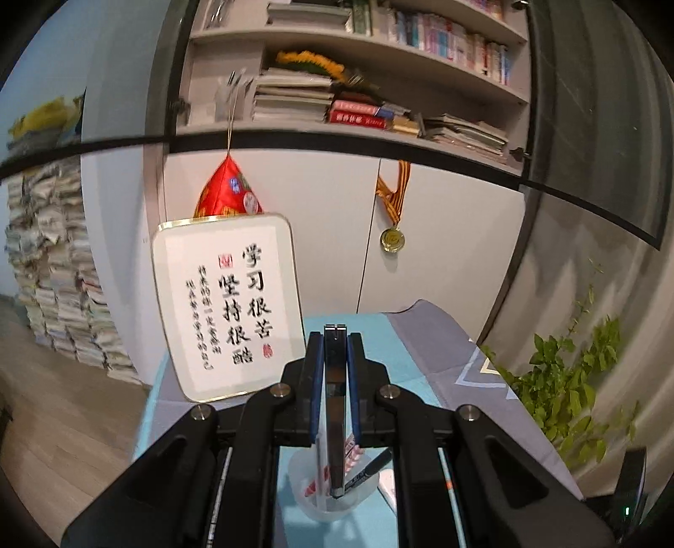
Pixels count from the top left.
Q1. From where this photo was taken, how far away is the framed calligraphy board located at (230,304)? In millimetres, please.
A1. Roughly 314 mm

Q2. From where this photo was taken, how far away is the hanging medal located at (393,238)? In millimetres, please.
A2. Roughly 644 mm

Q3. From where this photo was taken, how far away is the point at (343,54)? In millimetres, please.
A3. Roughly 536 mm

